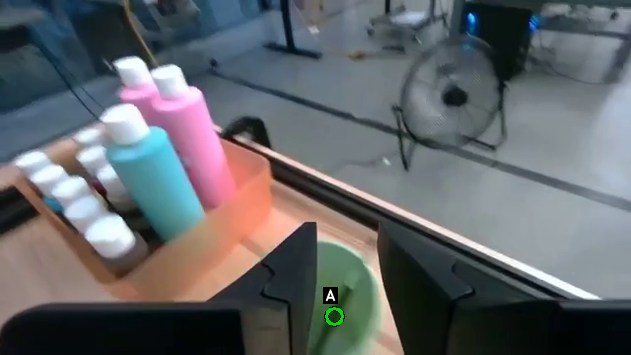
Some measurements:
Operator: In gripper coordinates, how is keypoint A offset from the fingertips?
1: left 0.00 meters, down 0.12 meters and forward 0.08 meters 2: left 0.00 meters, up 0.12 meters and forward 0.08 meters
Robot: 1
